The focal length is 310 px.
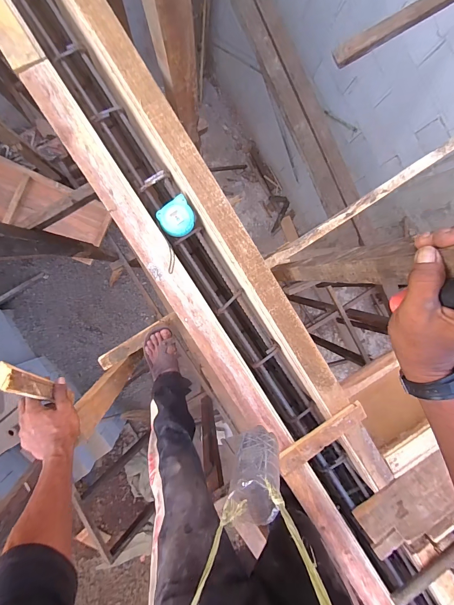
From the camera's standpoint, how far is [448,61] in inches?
57.97

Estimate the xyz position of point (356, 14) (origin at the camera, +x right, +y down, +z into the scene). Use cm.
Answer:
(74.5, -165.6, 176.6)

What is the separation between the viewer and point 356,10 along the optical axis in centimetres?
174.8

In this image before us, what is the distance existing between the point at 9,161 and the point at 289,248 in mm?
1705

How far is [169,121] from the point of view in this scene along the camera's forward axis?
25.51 inches

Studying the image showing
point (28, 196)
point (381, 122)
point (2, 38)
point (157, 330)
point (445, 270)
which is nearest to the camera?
point (445, 270)

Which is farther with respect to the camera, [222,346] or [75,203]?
[75,203]

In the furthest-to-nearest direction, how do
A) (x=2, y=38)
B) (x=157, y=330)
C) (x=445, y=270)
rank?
1. (x=157, y=330)
2. (x=2, y=38)
3. (x=445, y=270)

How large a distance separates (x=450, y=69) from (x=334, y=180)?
0.712m

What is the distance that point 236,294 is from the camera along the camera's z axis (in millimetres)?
729

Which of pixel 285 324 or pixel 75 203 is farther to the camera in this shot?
pixel 75 203

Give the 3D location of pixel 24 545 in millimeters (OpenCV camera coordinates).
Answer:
(-220, 264, 333)

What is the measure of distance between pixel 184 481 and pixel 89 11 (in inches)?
38.13

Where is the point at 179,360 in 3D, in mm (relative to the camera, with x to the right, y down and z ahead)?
(-343, 418, 2228)

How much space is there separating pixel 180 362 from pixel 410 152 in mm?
2042

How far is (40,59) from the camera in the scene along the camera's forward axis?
61.5cm

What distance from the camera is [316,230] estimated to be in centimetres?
103.9

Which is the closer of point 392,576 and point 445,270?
point 445,270

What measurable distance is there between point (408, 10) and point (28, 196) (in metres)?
1.979

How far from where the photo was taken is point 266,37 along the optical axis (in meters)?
1.846

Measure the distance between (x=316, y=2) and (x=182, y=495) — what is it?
2627 millimetres

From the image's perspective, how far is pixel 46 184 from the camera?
180.0 centimetres

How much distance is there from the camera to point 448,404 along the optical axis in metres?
0.281
